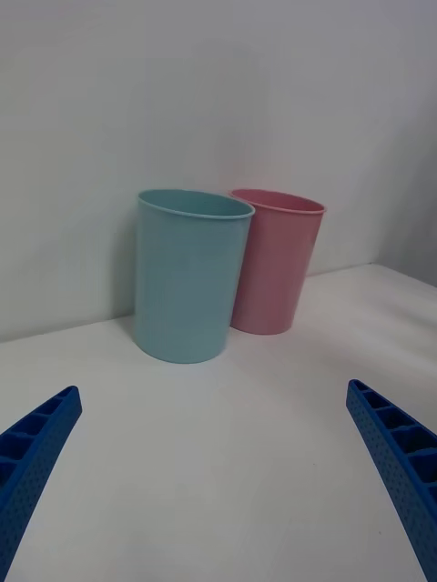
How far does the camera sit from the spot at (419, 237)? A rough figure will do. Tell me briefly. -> I'd say 1200 millimeters.
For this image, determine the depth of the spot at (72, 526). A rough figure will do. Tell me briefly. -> I'd say 277 millimeters.
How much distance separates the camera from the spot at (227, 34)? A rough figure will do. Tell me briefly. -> 524 millimeters, roughly.
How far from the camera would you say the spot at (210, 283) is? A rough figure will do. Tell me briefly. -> 460 millimeters.
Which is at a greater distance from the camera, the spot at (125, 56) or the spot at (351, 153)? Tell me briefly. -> The spot at (351, 153) is deeper.
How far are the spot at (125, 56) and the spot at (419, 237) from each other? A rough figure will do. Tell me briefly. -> Straight line: 1100 millimeters.
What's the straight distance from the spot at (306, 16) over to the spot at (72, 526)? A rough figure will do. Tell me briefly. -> Just about 772 millimeters.
